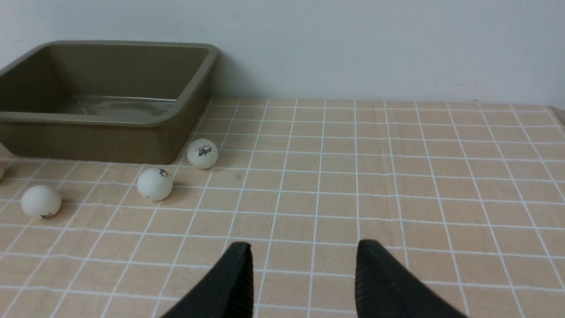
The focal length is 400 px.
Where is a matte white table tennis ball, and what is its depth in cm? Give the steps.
Position in the image: (153, 180)
Edge pixels: (137, 184), (172, 184)
Size in pixels = 172 - 137 = 35 px
Physical size ~ 4.0 cm
Depth = focal length * physical size / size in pixels = 400 * 4.0 / 35 = 45.7 cm
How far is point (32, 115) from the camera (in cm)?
49.4
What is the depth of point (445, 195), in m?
0.481
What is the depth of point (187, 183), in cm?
51.6
